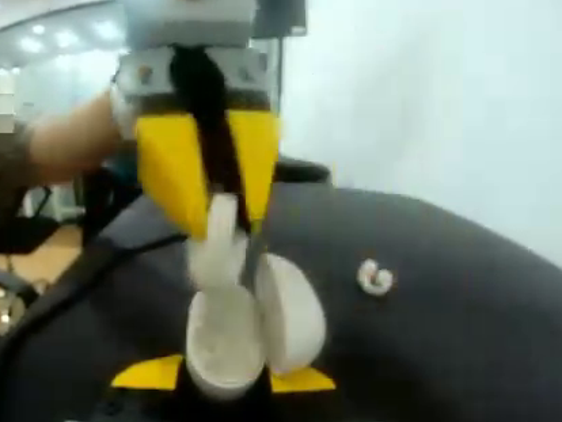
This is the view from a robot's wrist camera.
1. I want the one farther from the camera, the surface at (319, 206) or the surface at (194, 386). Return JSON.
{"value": "surface at (319, 206)"}
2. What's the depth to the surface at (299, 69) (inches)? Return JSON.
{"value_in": 71.1}
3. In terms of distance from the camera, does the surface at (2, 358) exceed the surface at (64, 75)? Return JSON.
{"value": false}
